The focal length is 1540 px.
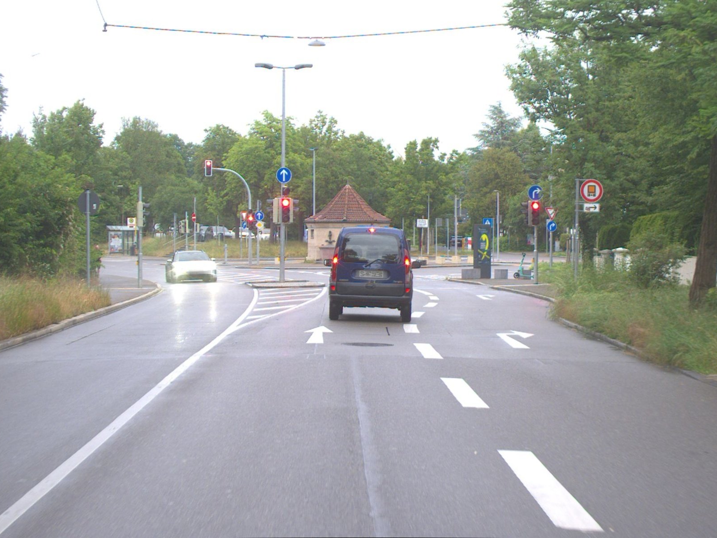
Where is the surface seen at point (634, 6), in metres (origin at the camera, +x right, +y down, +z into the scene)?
(3.89, -3.68, 21.69)

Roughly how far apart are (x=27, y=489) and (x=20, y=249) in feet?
139

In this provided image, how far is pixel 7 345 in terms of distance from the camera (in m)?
22.3

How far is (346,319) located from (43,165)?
25929 millimetres

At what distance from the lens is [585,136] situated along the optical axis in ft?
170

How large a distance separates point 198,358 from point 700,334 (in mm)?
6460

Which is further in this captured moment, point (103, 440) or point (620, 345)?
point (620, 345)

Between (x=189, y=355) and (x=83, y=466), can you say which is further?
(x=189, y=355)

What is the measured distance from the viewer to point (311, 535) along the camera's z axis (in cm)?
781

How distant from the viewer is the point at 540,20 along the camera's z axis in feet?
78.8

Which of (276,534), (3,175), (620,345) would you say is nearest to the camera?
(276,534)

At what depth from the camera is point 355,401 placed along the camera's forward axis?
14.2 metres

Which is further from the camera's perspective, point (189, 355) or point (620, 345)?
point (620, 345)

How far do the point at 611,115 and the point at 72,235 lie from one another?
18.9 meters

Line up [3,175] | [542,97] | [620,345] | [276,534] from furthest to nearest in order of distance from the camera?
1. [542,97]
2. [3,175]
3. [620,345]
4. [276,534]

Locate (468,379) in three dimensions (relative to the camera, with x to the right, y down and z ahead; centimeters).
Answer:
(120, 120, 1686)

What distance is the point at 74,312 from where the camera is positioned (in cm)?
2920

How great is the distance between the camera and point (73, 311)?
28.9 m

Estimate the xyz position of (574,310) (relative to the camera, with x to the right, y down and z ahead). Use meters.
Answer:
(4.23, 0.81, 30.04)

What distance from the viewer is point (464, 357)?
20.0m

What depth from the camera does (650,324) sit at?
21.7 metres

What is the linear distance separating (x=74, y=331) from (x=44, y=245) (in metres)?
26.5

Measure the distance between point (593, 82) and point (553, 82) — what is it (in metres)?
2.46
